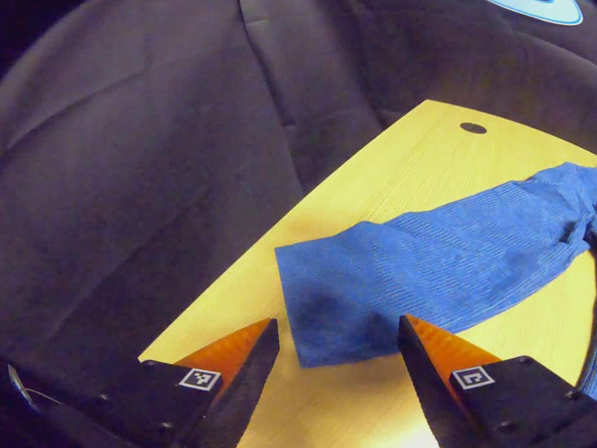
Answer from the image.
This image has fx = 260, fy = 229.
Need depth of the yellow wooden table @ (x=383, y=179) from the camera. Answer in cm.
32.2
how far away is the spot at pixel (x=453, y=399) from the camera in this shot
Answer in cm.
5.2
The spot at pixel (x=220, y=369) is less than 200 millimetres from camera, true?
yes
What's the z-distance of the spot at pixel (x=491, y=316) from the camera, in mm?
155
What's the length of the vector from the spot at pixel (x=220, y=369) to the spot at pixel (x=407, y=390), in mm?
140
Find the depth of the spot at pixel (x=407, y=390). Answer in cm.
13.5
